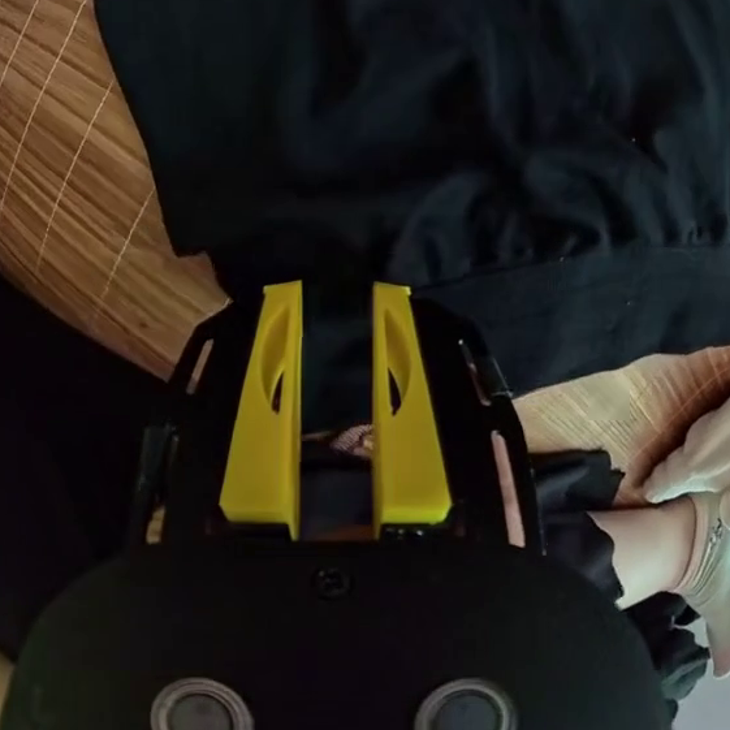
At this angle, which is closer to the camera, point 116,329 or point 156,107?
point 156,107

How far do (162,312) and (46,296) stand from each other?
131 millimetres

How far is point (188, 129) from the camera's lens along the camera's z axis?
179 mm

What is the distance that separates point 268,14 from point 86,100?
151 millimetres

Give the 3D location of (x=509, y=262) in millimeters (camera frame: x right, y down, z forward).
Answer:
(87, -59, 202)

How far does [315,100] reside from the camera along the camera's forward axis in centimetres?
17.1

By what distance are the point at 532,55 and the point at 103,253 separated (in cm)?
32.6

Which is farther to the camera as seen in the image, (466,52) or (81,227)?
(81,227)

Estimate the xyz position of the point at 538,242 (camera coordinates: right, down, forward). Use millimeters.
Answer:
(104, -70, 195)

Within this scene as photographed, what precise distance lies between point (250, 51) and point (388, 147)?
0.105 m

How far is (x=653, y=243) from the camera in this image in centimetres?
19.0

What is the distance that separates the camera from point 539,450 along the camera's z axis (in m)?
0.304

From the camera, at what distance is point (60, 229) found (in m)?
0.213

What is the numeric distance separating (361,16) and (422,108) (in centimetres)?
6.6

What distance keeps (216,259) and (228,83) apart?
11.4 cm

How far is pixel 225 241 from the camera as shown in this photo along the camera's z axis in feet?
0.697

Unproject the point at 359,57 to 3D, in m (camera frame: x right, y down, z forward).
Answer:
(0.000, -0.169, 0.156)

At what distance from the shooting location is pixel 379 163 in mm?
186

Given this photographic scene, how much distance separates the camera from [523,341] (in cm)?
22.4

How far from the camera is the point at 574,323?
219 mm

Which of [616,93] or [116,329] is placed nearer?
[616,93]
